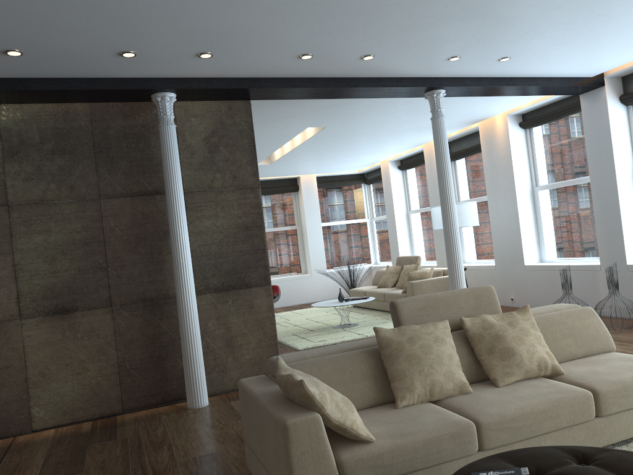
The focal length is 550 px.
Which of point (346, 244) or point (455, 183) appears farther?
point (346, 244)

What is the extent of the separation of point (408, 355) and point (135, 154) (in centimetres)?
338

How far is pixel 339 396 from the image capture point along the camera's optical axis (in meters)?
2.72

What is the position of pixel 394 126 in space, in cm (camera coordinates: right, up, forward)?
(118, 168, 831)

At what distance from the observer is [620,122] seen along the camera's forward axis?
22.3ft

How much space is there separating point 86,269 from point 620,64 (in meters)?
6.13

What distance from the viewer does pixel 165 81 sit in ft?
16.1

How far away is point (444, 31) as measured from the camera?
4.58 metres

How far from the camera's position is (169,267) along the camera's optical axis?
5.26m

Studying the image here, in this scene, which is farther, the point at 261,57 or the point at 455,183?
the point at 455,183

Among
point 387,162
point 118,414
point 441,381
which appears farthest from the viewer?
point 387,162

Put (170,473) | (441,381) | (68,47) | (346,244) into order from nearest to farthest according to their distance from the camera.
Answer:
(441,381) → (170,473) → (68,47) → (346,244)

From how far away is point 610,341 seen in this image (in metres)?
3.80

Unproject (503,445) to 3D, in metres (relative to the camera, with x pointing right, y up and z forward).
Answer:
(0.96, -1.07, 2.82)

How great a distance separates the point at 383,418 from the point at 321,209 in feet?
35.1

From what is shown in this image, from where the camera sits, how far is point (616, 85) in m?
6.82

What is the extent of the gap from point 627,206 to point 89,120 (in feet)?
20.4

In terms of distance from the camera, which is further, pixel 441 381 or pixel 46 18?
pixel 46 18

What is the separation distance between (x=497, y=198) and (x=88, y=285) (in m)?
6.38

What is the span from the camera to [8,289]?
4788mm

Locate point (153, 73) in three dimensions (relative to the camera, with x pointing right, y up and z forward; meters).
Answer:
(-1.42, 1.43, 4.79)

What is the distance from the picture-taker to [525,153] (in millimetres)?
8515

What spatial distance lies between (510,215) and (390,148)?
2.74 m
